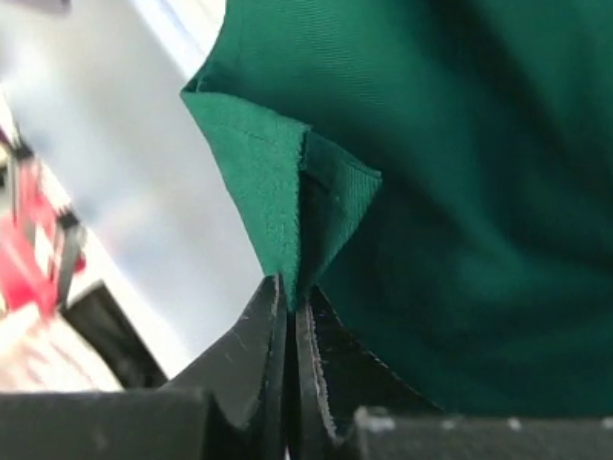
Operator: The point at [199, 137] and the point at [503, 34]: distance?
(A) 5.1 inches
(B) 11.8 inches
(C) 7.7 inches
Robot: B
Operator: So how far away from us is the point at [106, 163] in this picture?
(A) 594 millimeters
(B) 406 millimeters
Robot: A
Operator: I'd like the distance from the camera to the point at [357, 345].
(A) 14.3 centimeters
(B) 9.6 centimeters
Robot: B
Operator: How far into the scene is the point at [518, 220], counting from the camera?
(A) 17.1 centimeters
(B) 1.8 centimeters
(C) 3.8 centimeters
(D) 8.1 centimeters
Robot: A
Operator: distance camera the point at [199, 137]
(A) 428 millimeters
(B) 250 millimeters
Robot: A
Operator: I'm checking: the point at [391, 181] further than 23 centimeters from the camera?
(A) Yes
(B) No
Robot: B
